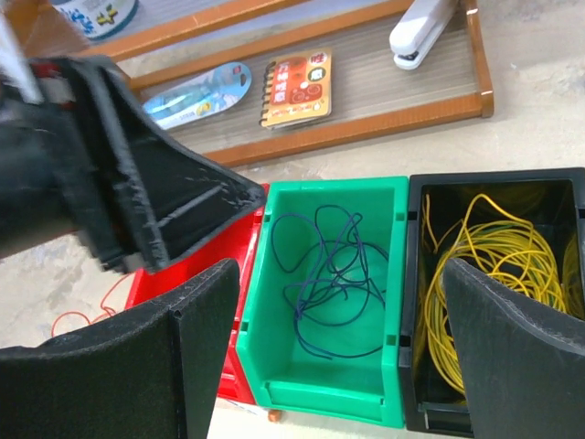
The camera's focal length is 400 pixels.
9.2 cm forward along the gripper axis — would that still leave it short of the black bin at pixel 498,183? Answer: Yes.
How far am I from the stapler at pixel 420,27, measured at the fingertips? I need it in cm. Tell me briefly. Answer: 33 cm, roughly.
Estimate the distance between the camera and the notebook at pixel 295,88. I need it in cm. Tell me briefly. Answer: About 45 cm from the camera.
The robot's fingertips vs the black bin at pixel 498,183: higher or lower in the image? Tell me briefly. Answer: In the image, the robot's fingertips appear lower than the black bin at pixel 498,183.
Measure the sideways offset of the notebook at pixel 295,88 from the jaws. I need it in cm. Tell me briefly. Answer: Should be 5 cm left.
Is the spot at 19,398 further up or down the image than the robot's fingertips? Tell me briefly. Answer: The spot at 19,398 is further down in the image.
